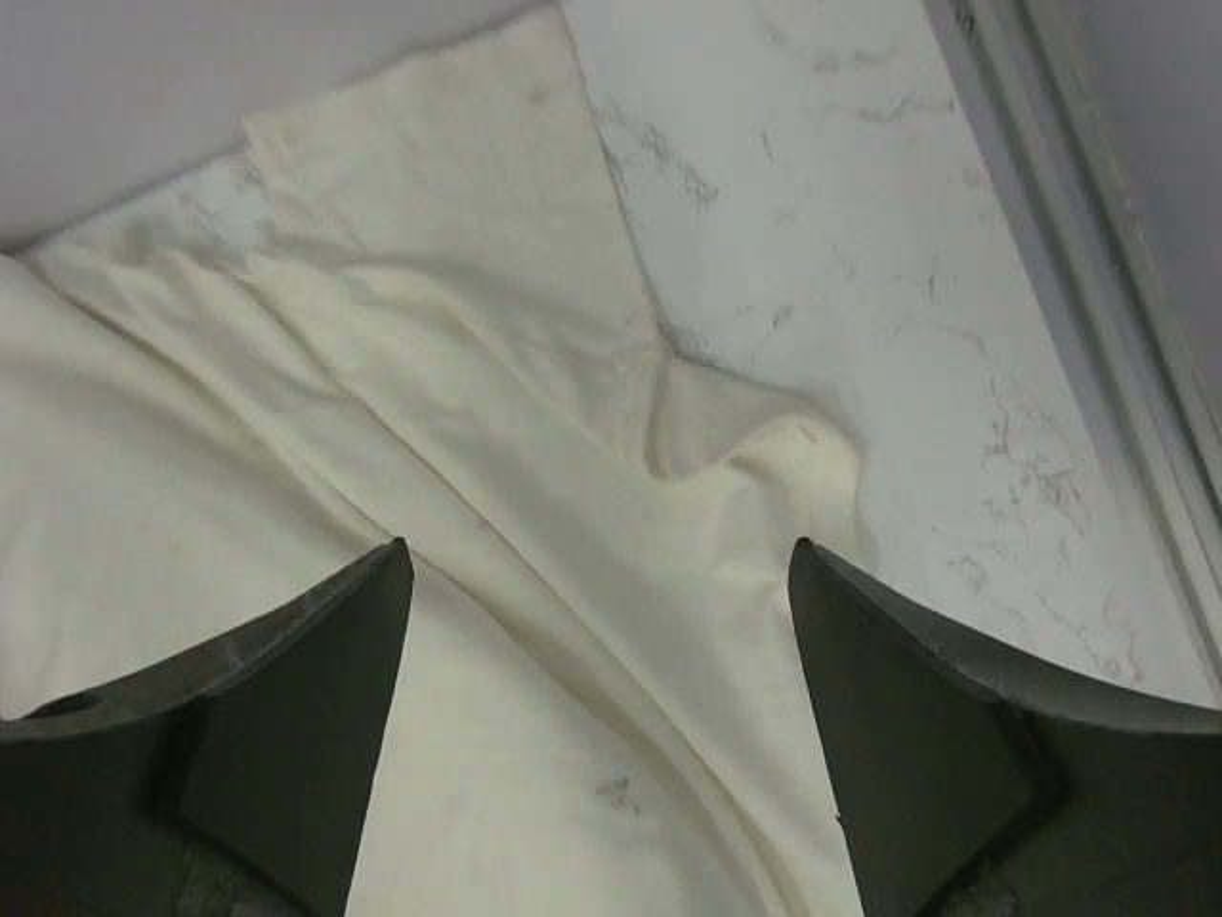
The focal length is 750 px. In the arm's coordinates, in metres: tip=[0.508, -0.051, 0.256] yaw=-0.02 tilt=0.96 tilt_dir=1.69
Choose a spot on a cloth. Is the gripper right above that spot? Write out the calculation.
Cloth: at (443, 371)
Where the gripper would land: (690, 539)
Gap right in the image ≈ -0.129 m
Gap up in the image ≈ 0.088 m
Image right, in the arm's axes = (cos(yaw), sin(yaw)) = (cos(-0.02), sin(-0.02)) = (1.000, -0.020)
Image up, in the arm's axes = (-sin(yaw), cos(yaw)) = (0.020, 1.000)
Move = gap right · image right + gap up · image up = -0.129 · (1.000, -0.020) + 0.088 · (0.020, 1.000) = (-0.127, 0.091) m
New position = tip + move = (0.508, -0.051) + (-0.127, 0.091) = (0.381, 0.040) m
Distance to move = √((-0.127)² + 0.091²) = 0.156 m
Lined up (within 0.02 m)? 0.156 ≥ 0.02, so no
